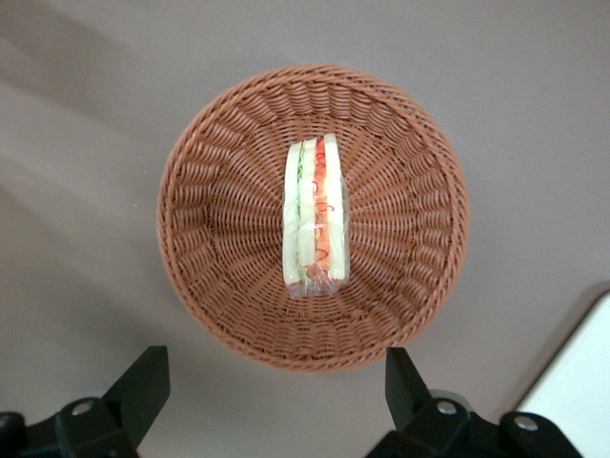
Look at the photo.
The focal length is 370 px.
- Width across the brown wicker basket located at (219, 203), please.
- 11.4 inches
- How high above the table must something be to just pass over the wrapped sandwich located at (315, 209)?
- 5.1 inches
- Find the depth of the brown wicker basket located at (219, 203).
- 15.3 inches
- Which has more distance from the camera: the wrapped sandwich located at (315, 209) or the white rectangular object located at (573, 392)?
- the white rectangular object
